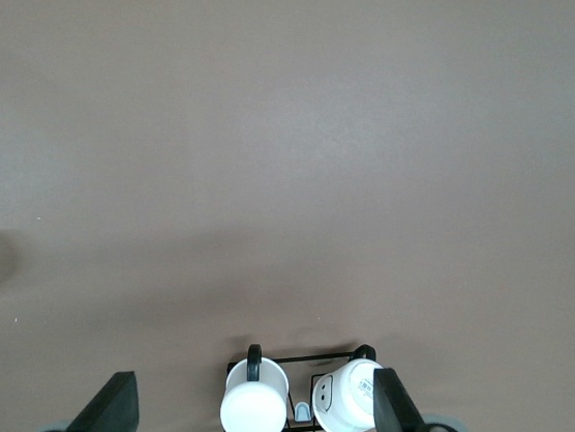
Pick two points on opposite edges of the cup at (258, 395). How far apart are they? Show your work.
Actual span ~ 8.6 cm
Endpoints: (224, 394), (287, 397)
Apparent span = sqrt((287 - 224)**2 + (397 - 394)**2) = 63 px
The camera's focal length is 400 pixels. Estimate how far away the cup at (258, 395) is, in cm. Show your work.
Depth = focal length * actual span / apparent span = 400 * 8.6 / 63 = 54.6 cm
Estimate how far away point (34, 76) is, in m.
0.593
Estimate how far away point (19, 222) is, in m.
0.625
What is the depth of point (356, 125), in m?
0.612
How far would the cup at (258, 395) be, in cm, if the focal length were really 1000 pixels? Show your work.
Depth = focal length * actual span / apparent span = 1000 * 8.6 / 63 = 136.5 cm
